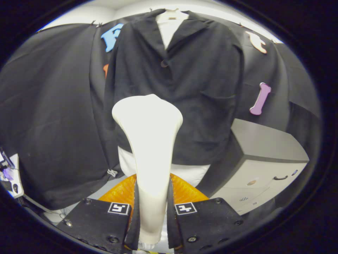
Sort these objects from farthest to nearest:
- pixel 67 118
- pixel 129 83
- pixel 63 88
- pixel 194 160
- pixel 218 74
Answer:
pixel 67 118 > pixel 63 88 > pixel 194 160 > pixel 129 83 > pixel 218 74

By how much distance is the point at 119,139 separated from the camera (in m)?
0.35

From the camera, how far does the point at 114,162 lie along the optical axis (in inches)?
47.33

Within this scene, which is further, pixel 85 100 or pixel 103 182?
pixel 103 182

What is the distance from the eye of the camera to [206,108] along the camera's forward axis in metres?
0.28

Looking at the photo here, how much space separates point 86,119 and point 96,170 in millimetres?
685

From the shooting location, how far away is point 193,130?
30.1 cm

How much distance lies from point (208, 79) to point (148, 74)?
0.15 metres

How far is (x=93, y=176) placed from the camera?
986 mm

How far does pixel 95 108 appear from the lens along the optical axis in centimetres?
82.8

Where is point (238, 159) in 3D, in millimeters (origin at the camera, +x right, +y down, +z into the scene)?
(183, 92, 251)

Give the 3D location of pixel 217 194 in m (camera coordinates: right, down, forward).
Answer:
(0.173, 0.253, 0.298)

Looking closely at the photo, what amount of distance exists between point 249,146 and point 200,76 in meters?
0.25

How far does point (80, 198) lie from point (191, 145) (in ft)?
4.88

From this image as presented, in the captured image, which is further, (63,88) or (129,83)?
(63,88)

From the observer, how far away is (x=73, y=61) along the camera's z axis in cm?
47.4

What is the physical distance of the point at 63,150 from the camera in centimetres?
64.1
